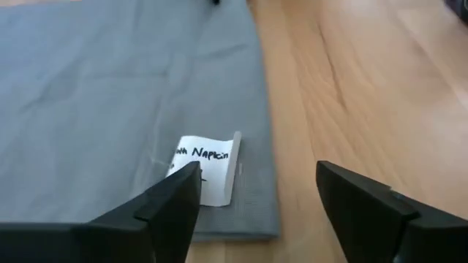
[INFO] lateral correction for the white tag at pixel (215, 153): left
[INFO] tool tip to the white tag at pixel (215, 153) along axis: 2.7 centimeters
